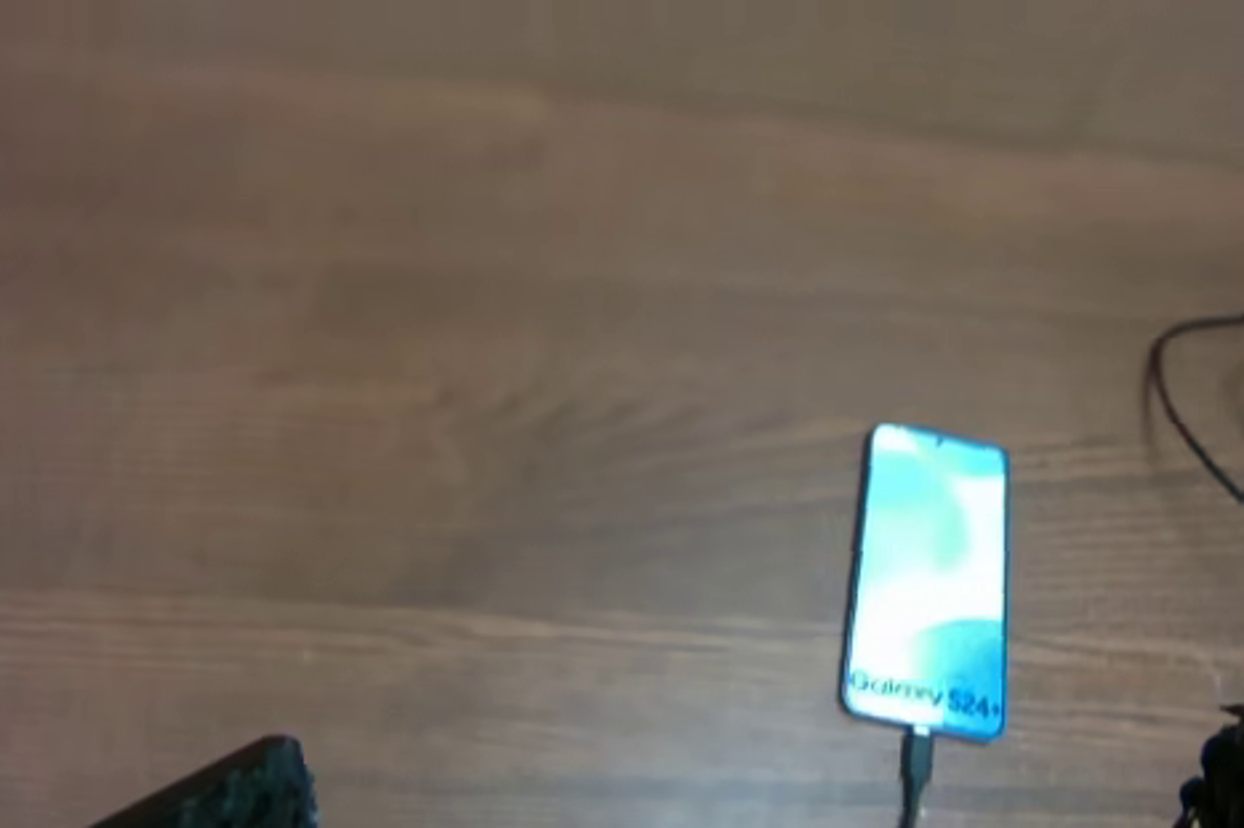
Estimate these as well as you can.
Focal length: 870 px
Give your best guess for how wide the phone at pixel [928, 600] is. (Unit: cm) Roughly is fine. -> 7
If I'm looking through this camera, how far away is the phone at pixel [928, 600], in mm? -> 415
